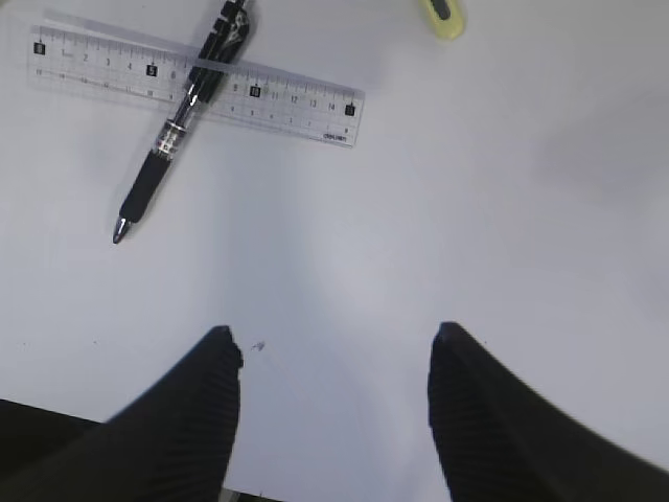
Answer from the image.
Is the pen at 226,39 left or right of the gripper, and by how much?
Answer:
4.8 centimeters left
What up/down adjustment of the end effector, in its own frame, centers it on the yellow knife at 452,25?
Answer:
6.0 centimeters up
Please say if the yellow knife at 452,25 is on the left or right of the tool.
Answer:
right
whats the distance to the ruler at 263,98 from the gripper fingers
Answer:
17.5 centimeters
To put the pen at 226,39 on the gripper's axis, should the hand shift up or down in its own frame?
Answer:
up
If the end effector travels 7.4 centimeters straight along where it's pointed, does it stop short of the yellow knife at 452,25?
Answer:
yes
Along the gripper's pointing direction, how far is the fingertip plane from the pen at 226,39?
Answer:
17.2 centimeters
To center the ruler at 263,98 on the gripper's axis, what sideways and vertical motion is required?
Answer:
3.2 centimeters left, 2.6 centimeters up
